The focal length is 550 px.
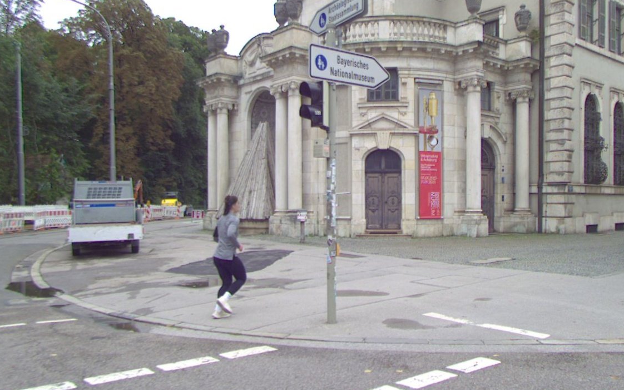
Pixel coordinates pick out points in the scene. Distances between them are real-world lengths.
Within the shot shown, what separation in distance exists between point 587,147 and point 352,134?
10688 mm

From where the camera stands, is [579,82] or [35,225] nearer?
[579,82]

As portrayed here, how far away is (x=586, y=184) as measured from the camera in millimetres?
23677

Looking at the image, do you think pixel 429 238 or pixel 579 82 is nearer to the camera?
pixel 429 238

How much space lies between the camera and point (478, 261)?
13920 mm

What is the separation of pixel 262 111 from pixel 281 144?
4386mm

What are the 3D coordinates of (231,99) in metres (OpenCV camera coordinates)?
(-3.87, -4.42, 26.81)

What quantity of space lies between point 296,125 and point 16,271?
11.5 meters

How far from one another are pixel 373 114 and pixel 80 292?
13.4m

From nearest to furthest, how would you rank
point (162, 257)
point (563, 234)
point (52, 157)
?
point (162, 257), point (563, 234), point (52, 157)

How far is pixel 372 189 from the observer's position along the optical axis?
21.4 m

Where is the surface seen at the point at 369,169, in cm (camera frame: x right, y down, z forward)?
(223, -95, 2137)

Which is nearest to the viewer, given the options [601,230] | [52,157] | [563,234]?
[563,234]

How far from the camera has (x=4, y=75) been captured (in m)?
42.8

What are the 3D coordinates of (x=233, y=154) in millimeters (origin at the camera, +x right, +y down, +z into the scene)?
(-3788, -1904, 27182)

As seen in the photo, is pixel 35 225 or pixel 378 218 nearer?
pixel 378 218

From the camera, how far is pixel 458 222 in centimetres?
2158

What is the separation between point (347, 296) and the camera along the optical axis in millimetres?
9187

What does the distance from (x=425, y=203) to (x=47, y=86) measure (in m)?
37.7

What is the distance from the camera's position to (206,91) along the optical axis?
27.4 metres

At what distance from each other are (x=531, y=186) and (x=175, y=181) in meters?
51.8

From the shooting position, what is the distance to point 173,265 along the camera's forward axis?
14132 mm

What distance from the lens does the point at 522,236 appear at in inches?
843
